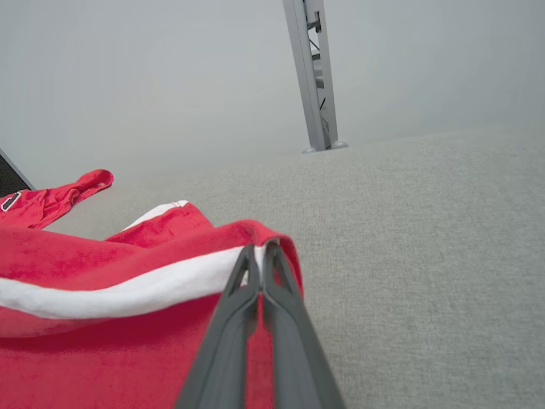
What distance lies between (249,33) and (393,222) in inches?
19.12

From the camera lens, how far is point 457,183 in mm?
258

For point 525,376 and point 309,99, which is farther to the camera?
point 309,99

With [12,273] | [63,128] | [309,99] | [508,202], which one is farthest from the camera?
[63,128]

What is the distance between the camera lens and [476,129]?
0.343m

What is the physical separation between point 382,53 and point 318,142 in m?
0.220

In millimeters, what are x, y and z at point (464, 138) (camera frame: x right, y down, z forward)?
(219, -75, 331)

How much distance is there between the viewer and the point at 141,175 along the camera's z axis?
0.812m

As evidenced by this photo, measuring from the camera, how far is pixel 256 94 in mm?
614

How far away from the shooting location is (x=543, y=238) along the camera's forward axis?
0.632 ft

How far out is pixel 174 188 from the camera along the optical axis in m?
0.399

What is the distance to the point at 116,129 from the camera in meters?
0.726

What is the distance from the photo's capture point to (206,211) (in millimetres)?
318

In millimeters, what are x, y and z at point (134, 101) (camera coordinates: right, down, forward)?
(-336, -250, 668)

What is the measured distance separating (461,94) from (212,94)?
0.508 m

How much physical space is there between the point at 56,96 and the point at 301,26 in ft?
2.083

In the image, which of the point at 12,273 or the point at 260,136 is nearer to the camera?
the point at 12,273
